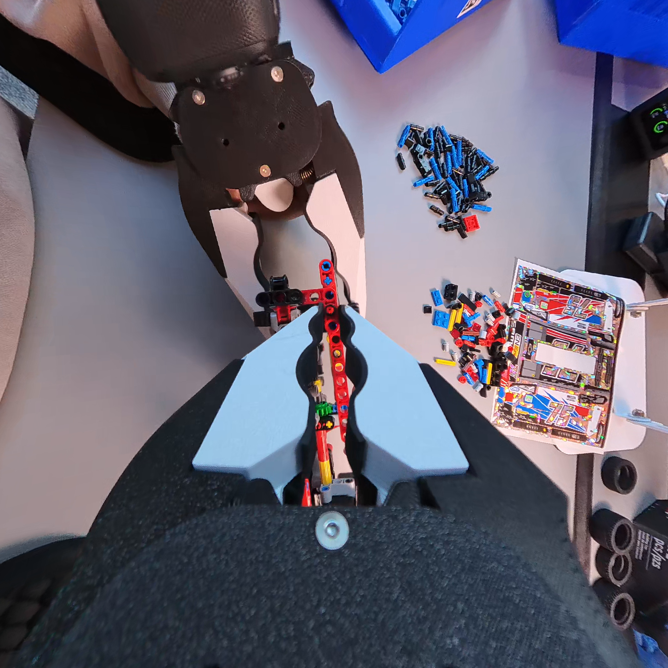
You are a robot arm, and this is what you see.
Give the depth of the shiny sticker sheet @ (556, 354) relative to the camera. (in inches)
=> 13.3in.
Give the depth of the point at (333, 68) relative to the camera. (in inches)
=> 11.0in.
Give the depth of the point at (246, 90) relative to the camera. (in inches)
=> 5.4in.
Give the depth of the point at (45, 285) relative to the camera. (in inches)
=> 8.3in.
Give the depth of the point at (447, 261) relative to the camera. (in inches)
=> 12.1in.
